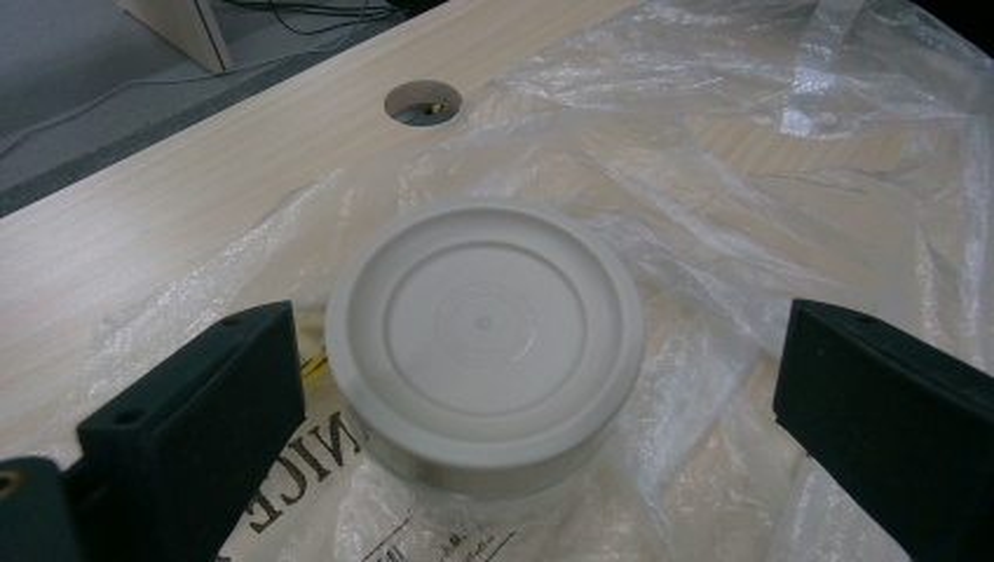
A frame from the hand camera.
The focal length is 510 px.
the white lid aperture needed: 0.076 m
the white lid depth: 0.130 m
